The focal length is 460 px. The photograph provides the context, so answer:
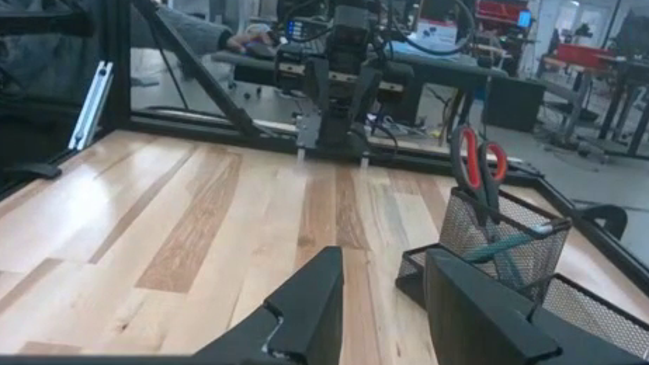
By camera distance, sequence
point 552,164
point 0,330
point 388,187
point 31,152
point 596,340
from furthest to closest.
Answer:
point 552,164
point 31,152
point 388,187
point 0,330
point 596,340

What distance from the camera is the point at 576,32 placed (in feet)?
12.423

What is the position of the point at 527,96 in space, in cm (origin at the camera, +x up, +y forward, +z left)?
(77.4, 401.1, -182.1)

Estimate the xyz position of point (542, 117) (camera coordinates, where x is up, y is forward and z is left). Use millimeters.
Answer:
(613, 4190, -2052)

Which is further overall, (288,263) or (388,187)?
(388,187)

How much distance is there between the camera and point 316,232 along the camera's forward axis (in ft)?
1.747

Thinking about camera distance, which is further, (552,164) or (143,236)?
(552,164)

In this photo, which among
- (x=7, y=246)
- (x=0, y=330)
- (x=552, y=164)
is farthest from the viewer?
(x=552, y=164)

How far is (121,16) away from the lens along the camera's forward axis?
2.267ft

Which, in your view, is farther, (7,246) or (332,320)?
(7,246)

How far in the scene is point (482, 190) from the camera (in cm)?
42.2

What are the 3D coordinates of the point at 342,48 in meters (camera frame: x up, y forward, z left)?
(0.177, 0.603, -0.024)

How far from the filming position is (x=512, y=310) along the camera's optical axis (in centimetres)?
7.1

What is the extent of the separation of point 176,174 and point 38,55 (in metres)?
0.413

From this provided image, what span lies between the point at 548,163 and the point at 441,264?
4.011 meters

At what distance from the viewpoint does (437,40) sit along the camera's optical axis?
1.228 m

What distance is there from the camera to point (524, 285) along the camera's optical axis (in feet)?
1.294

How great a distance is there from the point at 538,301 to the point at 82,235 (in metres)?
0.447

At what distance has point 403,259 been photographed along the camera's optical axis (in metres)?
0.442

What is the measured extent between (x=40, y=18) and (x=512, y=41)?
3546 millimetres

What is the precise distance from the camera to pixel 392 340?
1.235 ft

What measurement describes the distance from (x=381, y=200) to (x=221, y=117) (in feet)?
1.156

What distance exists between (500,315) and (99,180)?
592mm
